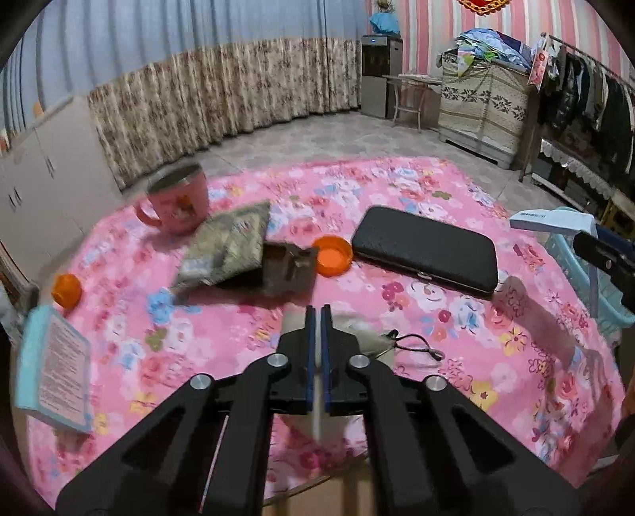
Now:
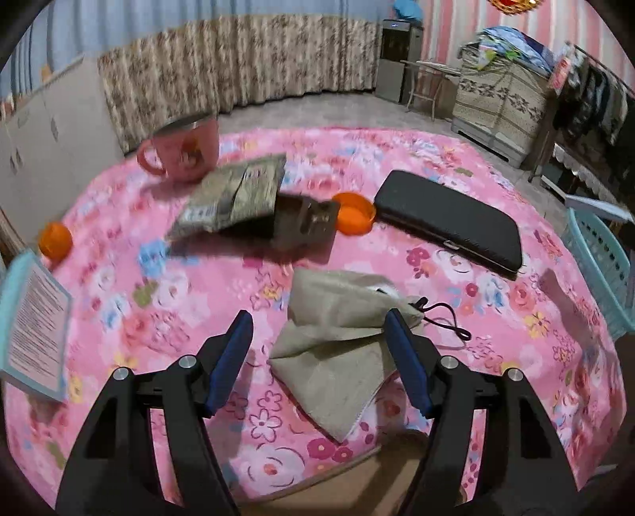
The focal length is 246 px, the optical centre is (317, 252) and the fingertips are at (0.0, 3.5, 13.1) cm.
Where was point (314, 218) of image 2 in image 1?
[297, 264]
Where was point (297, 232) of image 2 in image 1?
[282, 280]
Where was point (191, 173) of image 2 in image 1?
[185, 225]
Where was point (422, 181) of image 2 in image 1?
[398, 214]
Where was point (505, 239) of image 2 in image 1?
[478, 262]
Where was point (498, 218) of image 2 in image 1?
[473, 240]
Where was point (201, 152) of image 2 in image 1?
[193, 206]
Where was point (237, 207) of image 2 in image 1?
[228, 260]
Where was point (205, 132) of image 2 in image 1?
[195, 187]
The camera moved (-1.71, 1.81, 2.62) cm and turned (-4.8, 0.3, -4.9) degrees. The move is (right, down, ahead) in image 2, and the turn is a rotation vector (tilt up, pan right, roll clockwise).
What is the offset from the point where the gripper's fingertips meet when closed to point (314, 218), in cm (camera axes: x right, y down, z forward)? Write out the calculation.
Match in image 1: (297, 264)
Lens distortion: small
With the camera's turn undone = (297, 264) rotated by (4.8, -0.3, 4.9) degrees = (296, 242)
Disparity in y = 242 - 218 = 24 px
Pixels from centre = 242 - 252 = -10 px
Depth = (focal length * move down - pixels from centre * move ahead) / disparity = (246 * 1.81 - (-10) * 2.62) / 24 = (445.26 - (-26.2)) / 24 = 471.46 / 24 = 19.6 cm
Right of the camera = (x - centre x) * depth / focal length = (314 - 317) * 19.6 / 246 = -0.2 cm
Down from the camera = (y - centre y) * depth / focal length = (218 - 252) * 19.6 / 246 = -2.7 cm
Offset = (right, down, depth) - fingertips = (-0.2, -2.7, 19.6) - (0.0, 3.5, 13.1) = (-0.2, -6.2, 6.5) cm
Between the fingers? no
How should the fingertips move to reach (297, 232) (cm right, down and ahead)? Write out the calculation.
Match in image 1: (282, 280)
Lens distortion: small
With the camera's turn undone = (282, 280) rotated by (4.8, -0.3, 4.9) degrees = (280, 256)
Disparity in y = 256 - 232 = 24 px
Pixels from centre = 256 - 252 = 4 px
Depth = (focal length * move down - pixels from centre * move ahead) / disparity = (246 * 1.81 - 4 * 2.62) / 24 = (445.26 - 10.48) / 24 = 434.78 / 24 = 18.1 cm
Right of the camera = (x - centre x) * depth / focal length = (297 - 317) * 18.1 / 246 = -1.5 cm
Down from the camera = (y - centre y) * depth / focal length = (232 - 252) * 18.1 / 246 = -1.5 cm
Offset = (right, down, depth) - fingertips = (-1.5, -1.5, 18.1) - (0.0, 3.5, 13.1) = (-1.5, -5.0, 5.0) cm
Between the fingers? no
